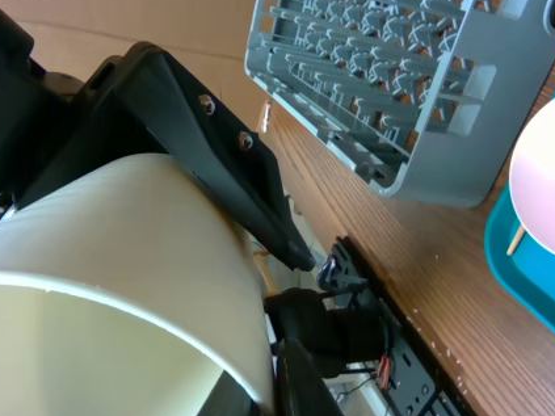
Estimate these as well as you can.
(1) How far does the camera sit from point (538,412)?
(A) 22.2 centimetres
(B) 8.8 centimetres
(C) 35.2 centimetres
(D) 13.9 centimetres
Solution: C
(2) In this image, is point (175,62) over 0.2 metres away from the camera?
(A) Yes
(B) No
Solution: B
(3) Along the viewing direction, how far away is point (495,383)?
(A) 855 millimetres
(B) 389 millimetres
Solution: B
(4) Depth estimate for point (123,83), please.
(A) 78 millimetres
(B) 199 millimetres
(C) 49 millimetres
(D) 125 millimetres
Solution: D
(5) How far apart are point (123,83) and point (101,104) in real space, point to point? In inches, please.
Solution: 0.4 inches
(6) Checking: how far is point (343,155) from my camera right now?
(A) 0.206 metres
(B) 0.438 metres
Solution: B
